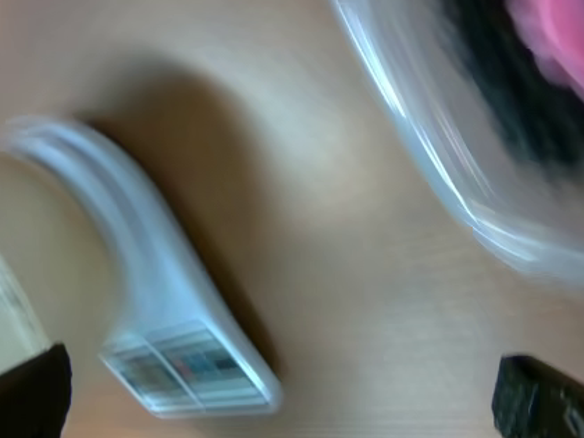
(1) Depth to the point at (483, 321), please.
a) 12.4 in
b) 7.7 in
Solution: b) 7.7 in
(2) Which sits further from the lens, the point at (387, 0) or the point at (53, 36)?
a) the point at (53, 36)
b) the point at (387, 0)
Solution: a) the point at (53, 36)
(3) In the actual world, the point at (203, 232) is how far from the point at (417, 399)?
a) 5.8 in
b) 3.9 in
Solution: a) 5.8 in
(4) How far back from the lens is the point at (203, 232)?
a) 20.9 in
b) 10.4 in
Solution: b) 10.4 in
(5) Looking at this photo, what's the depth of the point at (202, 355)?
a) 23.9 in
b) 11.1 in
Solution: b) 11.1 in
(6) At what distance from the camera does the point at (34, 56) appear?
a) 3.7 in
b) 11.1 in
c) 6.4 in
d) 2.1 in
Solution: b) 11.1 in
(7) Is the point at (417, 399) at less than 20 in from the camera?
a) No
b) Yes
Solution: b) Yes
